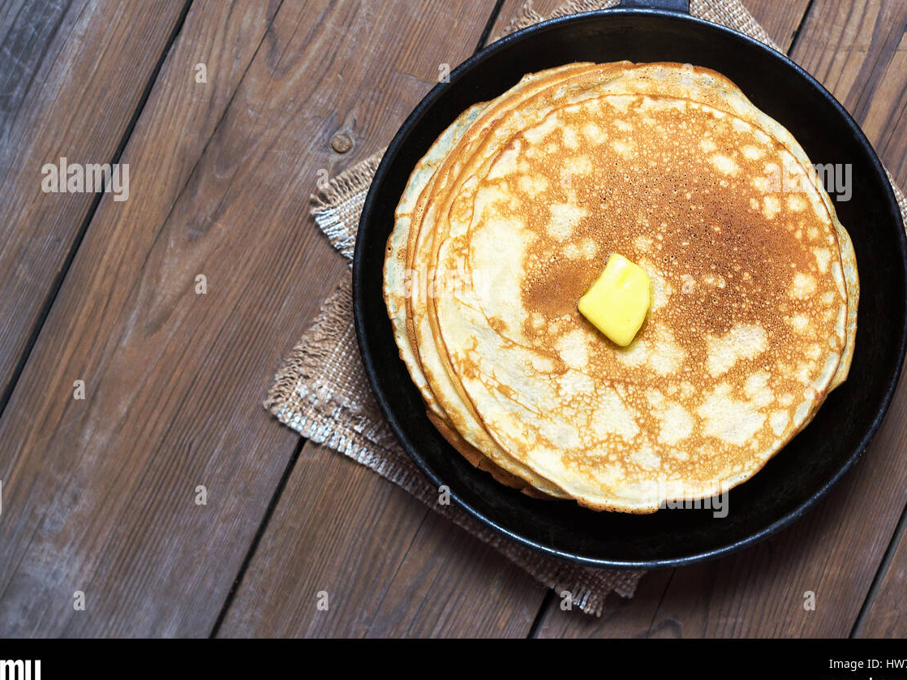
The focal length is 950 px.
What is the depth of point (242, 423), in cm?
47.6
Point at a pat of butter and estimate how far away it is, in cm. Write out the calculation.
Pixel: (617, 300)
Endpoints: (611, 339), (624, 256)
Apparent size = √((624 − 611)² + (339 − 256)²) = 84 px
Real size ≈ 3.5 cm
Depth = focal length × real size / apparent size = 950 × 3.5 / 84 = 39.6 cm
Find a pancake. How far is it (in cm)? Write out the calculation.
Pixel: (557, 247)
Endpoints: (393, 239), (853, 332)
Apparent size = √((853 − 393)² + (332 − 239)²) = 469 px
Real size ≈ 20.3 cm
Depth = focal length × real size / apparent size = 950 × 20.3 / 469 = 41.1 cm
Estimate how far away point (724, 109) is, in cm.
42.3
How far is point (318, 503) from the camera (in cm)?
47.8
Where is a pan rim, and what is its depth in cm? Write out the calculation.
Pixel: (364, 265)
Endpoints: (393, 143), (866, 447)
Apparent size = √((866 − 393)² + (447 − 143)²) = 562 px
Real size ≈ 25.5 cm
Depth = focal length × real size / apparent size = 950 × 25.5 / 562 = 43.1 cm
